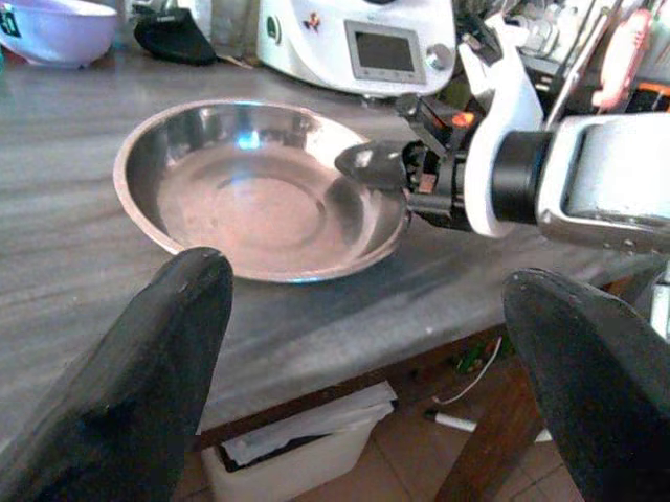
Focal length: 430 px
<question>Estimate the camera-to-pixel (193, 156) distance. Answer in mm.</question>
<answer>About 294 mm.</answer>
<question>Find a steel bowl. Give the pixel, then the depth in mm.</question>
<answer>(251, 187), 291 mm</answer>
